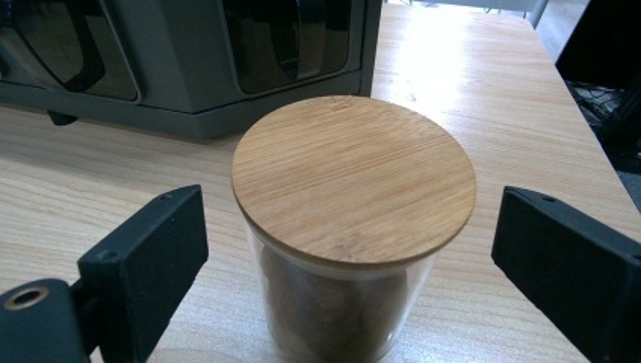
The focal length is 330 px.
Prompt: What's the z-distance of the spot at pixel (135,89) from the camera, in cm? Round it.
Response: 18

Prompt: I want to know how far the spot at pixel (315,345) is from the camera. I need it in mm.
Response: 103

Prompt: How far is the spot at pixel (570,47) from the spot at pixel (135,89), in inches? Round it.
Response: 51

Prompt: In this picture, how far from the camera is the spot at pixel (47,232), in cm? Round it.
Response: 16

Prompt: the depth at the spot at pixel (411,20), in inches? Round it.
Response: 15

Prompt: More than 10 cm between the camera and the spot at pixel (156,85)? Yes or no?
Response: yes

